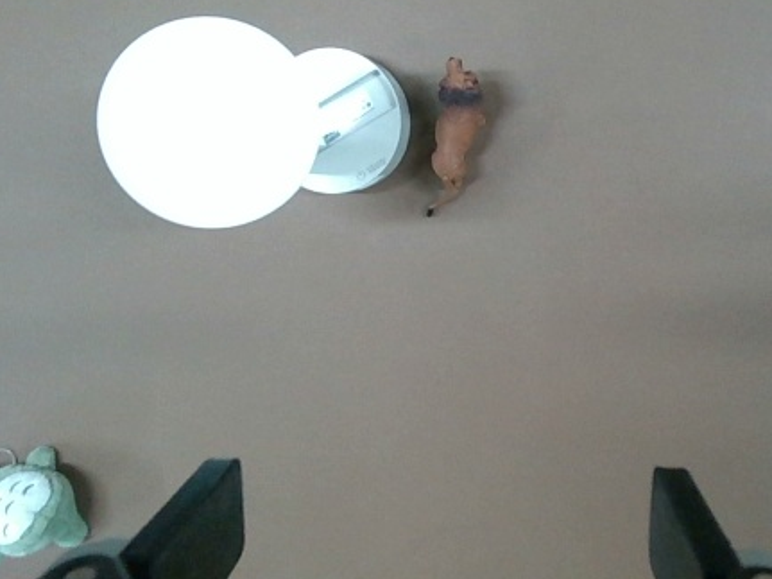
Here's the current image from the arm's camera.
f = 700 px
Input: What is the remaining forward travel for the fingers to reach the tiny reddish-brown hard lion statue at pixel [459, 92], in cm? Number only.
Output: 36.2
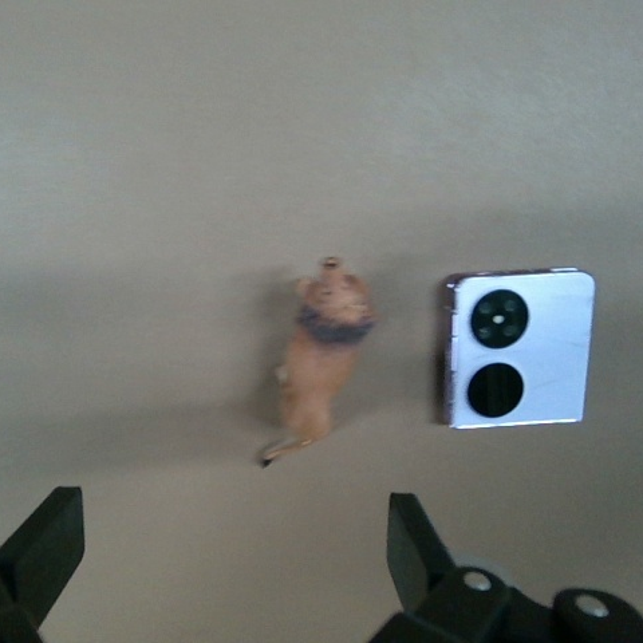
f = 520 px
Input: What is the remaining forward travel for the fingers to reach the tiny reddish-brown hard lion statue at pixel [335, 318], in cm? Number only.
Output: 5.4
